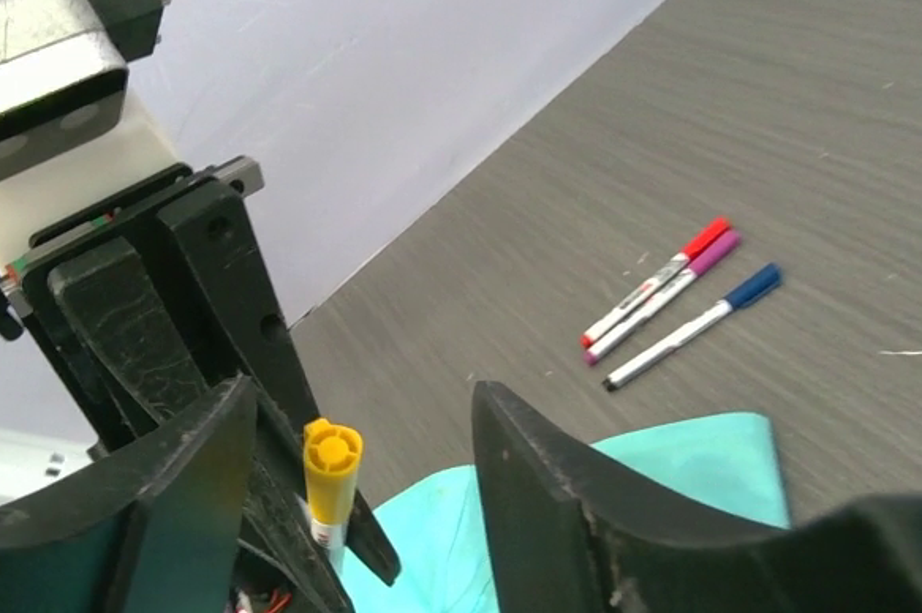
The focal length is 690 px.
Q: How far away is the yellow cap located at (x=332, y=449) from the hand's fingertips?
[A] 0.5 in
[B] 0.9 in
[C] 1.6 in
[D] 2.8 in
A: [A]
